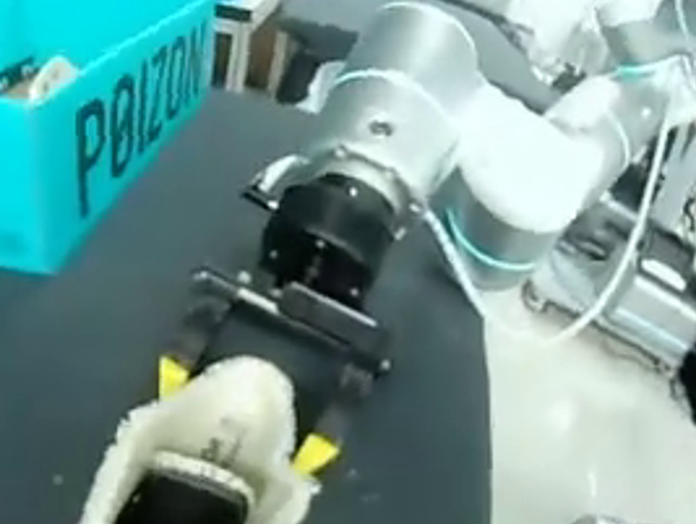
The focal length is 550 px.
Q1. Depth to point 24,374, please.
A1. 0.320 meters

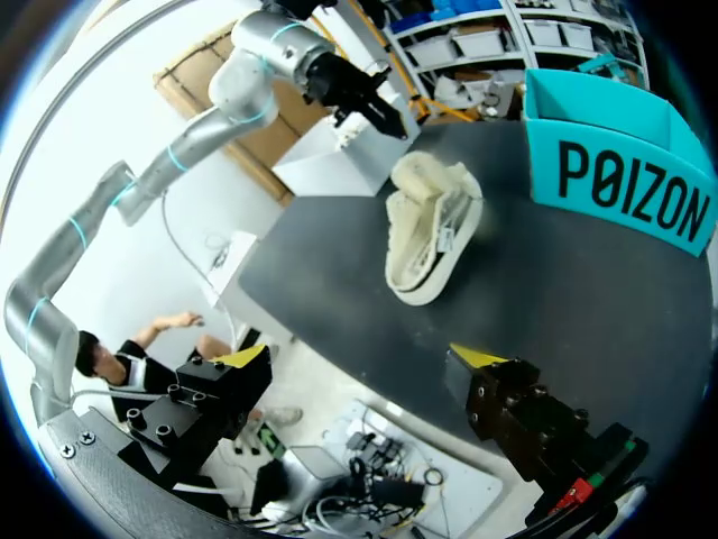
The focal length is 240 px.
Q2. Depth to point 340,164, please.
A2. 0.499 meters

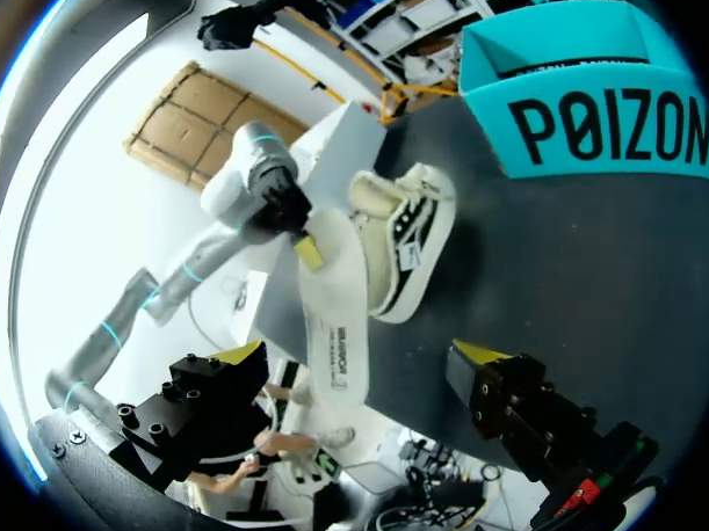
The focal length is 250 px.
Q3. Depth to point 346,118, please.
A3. 0.531 meters

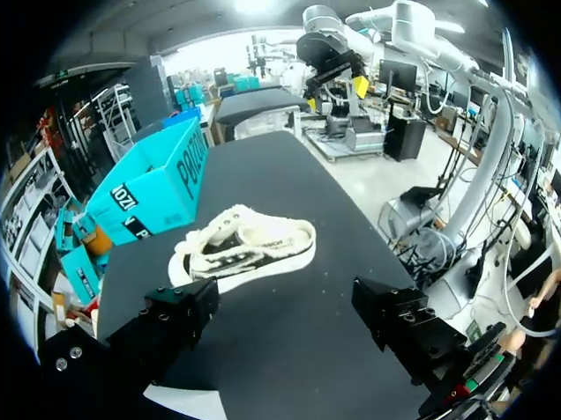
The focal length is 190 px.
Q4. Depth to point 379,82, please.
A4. 1.691 meters

